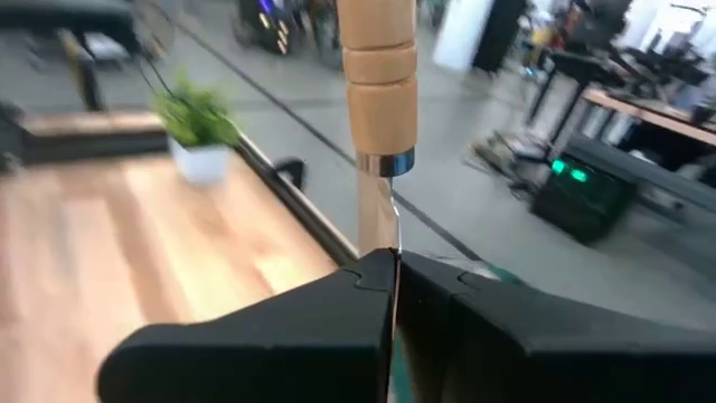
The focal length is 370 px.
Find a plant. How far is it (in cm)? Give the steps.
Position in the image: (190, 106)
Opposite edges: (172, 134), (221, 98)
Size in pixels = sqrt((221 - 172)**2 + (134 - 98)**2) = 61 px
Actual size ~ 8.5 cm
Distance = focal length * actual size / size in pixels = 370 * 8.5 / 61 = 51.6 cm
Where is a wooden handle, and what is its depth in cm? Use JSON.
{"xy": [376, 20], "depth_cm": 8.1}
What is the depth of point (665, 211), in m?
3.062
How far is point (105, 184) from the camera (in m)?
0.522
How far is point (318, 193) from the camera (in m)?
2.166
